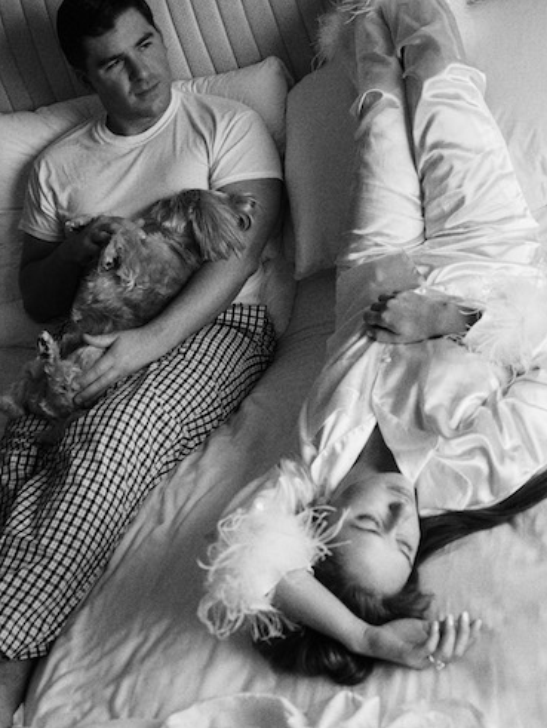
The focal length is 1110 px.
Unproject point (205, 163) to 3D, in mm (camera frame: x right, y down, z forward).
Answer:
(-139, -406, 2260)

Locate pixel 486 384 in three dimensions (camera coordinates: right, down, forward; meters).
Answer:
(0.32, 0.03, 1.65)

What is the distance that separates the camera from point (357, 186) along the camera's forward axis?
2.02 metres

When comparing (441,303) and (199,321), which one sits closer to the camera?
(441,303)

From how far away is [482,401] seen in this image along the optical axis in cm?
165

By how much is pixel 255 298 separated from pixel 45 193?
539 millimetres

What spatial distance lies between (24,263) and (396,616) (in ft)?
4.38

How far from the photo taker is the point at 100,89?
2256 millimetres

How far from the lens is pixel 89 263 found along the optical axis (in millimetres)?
2181

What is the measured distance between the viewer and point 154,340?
2061 millimetres

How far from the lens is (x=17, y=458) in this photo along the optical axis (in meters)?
1.94

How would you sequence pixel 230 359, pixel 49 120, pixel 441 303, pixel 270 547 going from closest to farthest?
pixel 270 547
pixel 441 303
pixel 230 359
pixel 49 120

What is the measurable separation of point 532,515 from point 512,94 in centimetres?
97

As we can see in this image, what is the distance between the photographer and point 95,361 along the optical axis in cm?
202

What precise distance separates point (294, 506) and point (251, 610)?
20 cm

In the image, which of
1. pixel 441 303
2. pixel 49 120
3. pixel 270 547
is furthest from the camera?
pixel 49 120

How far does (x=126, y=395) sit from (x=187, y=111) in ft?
2.31

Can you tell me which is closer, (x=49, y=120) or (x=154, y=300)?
(x=154, y=300)

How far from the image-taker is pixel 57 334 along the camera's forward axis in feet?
7.53

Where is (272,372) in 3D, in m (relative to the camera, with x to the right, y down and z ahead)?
(0.00, 0.02, 2.15)

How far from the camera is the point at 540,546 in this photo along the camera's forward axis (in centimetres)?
147

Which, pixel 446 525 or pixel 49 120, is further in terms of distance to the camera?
pixel 49 120

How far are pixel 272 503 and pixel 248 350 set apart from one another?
0.61 m
